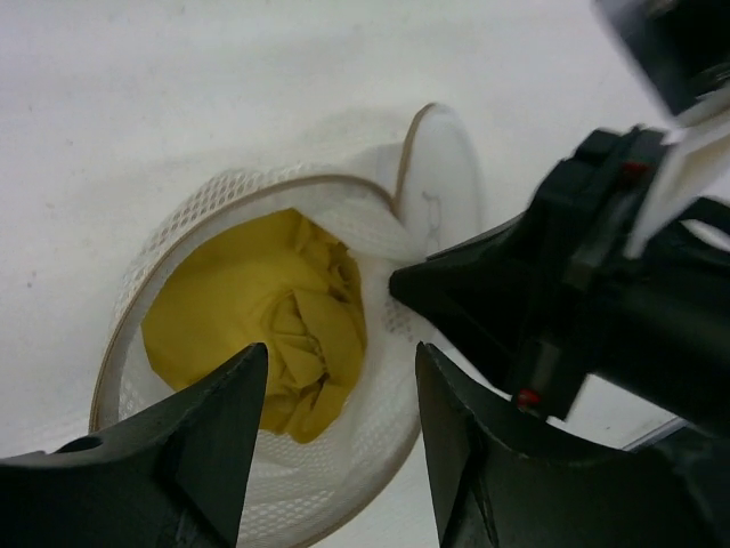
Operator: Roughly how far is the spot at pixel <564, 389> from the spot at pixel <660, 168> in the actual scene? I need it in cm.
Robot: 7.6cm.
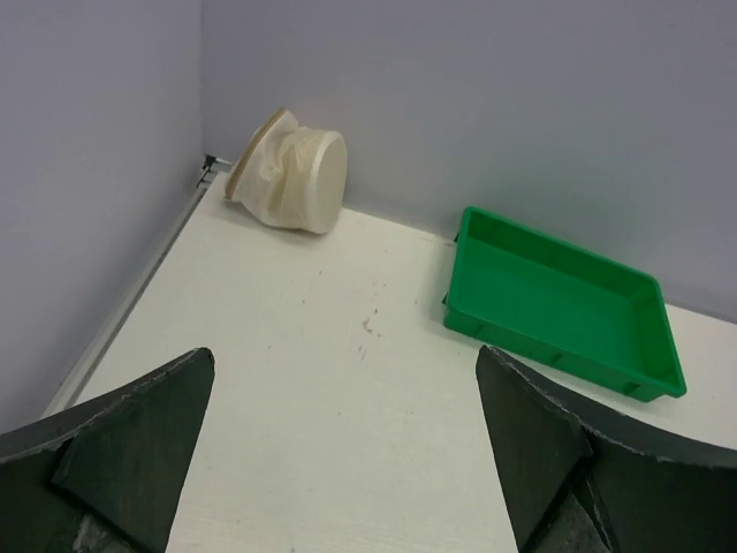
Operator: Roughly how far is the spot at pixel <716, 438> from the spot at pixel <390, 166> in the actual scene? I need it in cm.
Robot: 66.4cm.
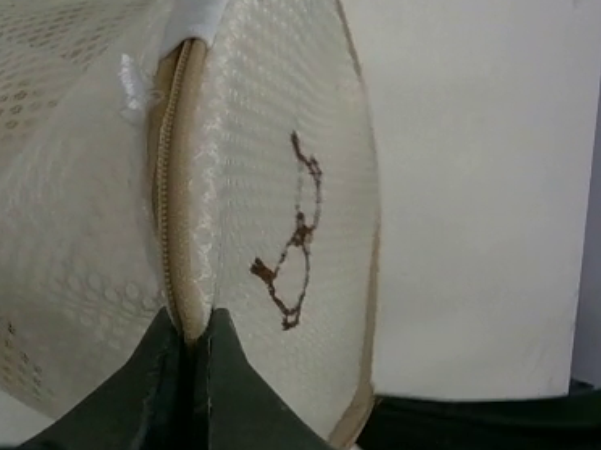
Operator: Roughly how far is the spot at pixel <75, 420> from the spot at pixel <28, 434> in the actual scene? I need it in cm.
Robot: 21.3cm.
